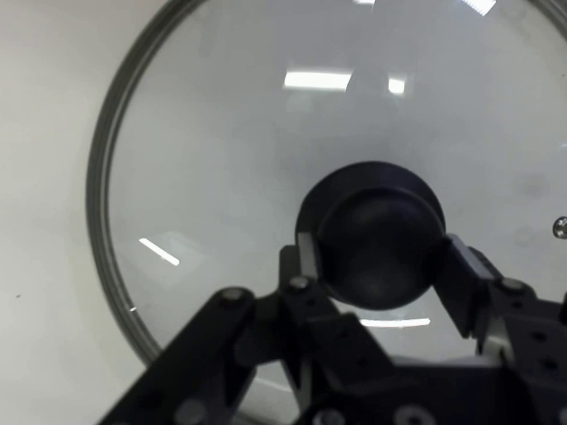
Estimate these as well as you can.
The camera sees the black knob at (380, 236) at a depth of 15.5 cm.
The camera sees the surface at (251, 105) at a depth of 20.2 cm.
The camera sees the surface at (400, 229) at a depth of 15.4 cm.
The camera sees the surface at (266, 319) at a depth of 11.7 cm.
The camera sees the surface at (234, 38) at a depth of 19.7 cm.
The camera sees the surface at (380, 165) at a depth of 17.1 cm.
